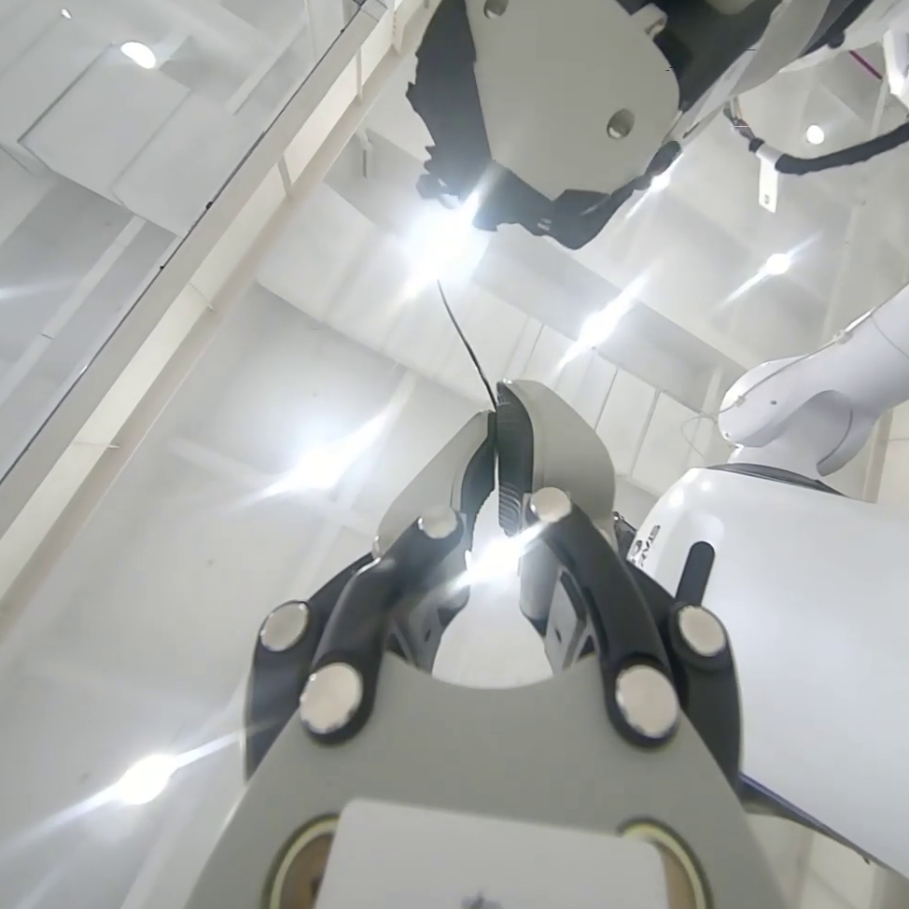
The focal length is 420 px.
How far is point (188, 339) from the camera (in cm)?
451.7
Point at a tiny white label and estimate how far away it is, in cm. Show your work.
Location: (399, 865)
Edge pixels: (328, 864), (661, 864)
Apparent span = 661 - 328 = 333 px
Physical span ≈ 3.6 cm
Depth = focal length * physical span / apparent span = 420 * 3.6 / 333 = 4.5 cm
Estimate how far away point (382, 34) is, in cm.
480.8
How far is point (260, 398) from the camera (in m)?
4.865
